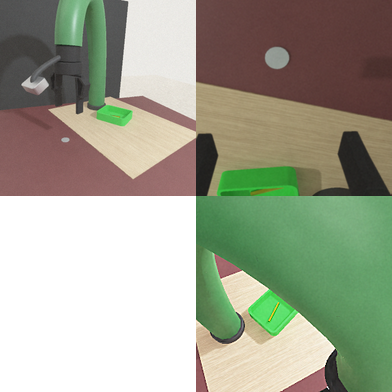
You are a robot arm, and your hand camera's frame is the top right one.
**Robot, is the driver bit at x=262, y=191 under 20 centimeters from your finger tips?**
no

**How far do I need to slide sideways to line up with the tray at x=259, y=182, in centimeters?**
2.3 centimeters to the left

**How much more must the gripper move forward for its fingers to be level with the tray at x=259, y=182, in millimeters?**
75 millimeters

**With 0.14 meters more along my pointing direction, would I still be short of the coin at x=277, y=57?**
no

